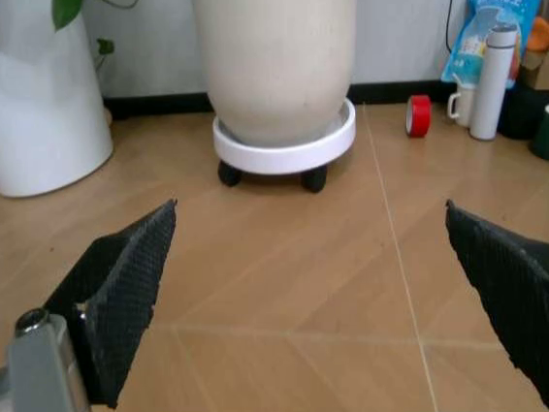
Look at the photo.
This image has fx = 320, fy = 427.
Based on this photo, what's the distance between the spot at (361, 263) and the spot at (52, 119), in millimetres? 838 mm.
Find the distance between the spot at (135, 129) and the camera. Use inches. 45.9 in.
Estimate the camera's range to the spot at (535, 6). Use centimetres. 85.1 cm.
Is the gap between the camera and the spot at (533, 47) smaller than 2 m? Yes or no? Yes.
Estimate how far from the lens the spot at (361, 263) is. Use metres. 0.593 m.
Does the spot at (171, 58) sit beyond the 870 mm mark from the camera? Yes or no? Yes.
